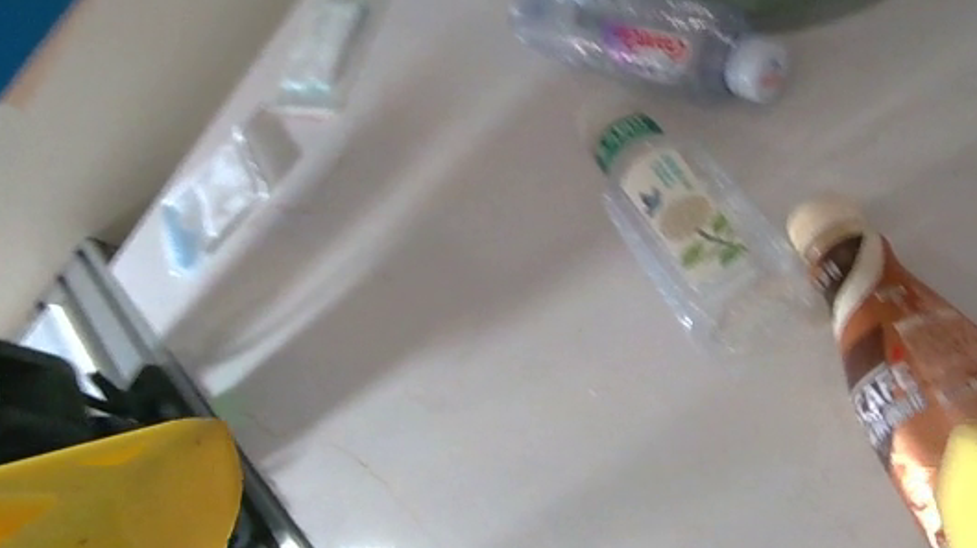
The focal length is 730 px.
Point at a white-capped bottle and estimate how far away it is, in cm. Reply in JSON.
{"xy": [723, 268], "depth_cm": 30.2}
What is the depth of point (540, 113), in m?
0.476
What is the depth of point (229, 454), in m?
0.092
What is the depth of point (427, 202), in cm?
49.2
